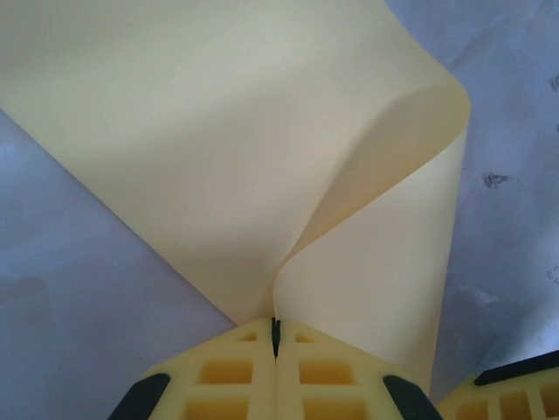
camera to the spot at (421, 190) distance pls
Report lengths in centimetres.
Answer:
The spot at (421, 190) sits about 11.1 centimetres away.
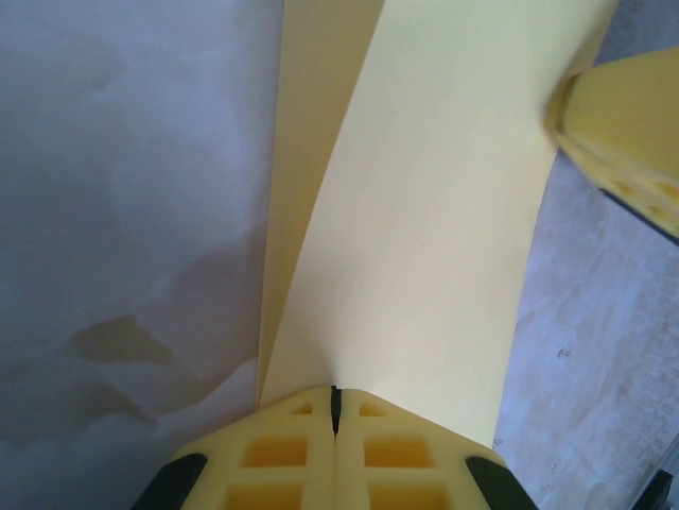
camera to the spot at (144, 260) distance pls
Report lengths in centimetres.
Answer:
The spot at (144, 260) sits about 6.3 centimetres away.
